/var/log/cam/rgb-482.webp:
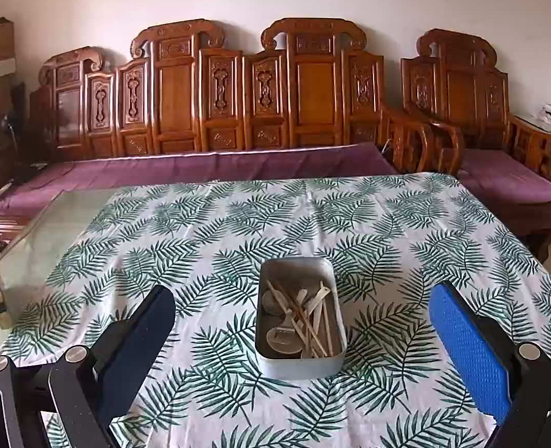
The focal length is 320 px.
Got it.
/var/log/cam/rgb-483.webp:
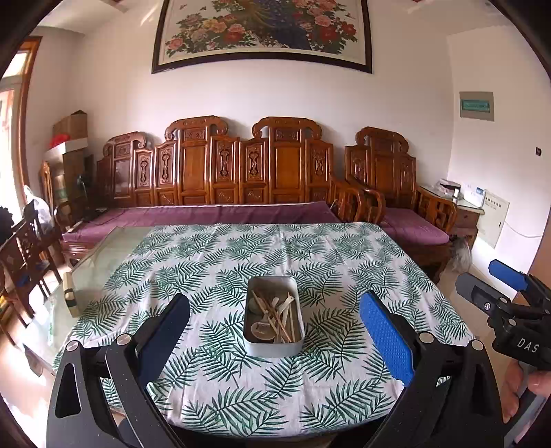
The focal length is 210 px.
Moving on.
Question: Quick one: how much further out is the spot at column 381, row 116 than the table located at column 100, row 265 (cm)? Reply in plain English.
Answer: Relative to the camera, the spot at column 381, row 116 is deeper than the table located at column 100, row 265 by 80.4 centimetres.

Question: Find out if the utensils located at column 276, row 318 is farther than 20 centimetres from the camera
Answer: yes

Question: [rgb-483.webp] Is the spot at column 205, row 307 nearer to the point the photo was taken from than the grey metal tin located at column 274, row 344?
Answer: no

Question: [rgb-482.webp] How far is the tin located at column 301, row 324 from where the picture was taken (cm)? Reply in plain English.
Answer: The depth of the tin located at column 301, row 324 is 46.7 centimetres.

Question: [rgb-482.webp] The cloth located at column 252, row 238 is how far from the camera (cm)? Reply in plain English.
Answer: The scene depth at the cloth located at column 252, row 238 is 69.3 centimetres.

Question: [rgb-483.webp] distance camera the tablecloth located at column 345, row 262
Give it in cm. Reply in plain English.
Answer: The tablecloth located at column 345, row 262 lies at roughly 69.2 centimetres from the camera.

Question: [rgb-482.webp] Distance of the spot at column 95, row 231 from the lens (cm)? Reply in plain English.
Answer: The z-distance from the camera to the spot at column 95, row 231 is 73.6 centimetres.

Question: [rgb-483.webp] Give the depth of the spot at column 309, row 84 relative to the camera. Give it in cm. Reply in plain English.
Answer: Seen from the camera, the spot at column 309, row 84 lies at a depth of 130.7 centimetres.

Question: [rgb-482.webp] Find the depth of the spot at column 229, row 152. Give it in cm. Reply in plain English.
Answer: Measured from the camera, the spot at column 229, row 152 is 147.8 centimetres away.

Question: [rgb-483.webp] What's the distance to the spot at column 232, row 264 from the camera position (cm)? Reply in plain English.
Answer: The camera's distance to the spot at column 232, row 264 comes out to 66.8 centimetres.

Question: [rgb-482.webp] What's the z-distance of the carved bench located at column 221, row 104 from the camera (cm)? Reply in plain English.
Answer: Measured from the camera, the carved bench located at column 221, row 104 is 146.6 centimetres away.

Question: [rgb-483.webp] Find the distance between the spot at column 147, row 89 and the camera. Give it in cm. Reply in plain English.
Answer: The spot at column 147, row 89 lies at roughly 121.8 centimetres from the camera.

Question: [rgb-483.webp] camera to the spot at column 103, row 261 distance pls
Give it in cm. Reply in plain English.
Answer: Judging by eye, the spot at column 103, row 261 is 62.1 centimetres from the camera.

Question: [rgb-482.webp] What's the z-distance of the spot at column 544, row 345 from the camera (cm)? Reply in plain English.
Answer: Along the camera's viewing axis, the spot at column 544, row 345 is 36.2 centimetres out.

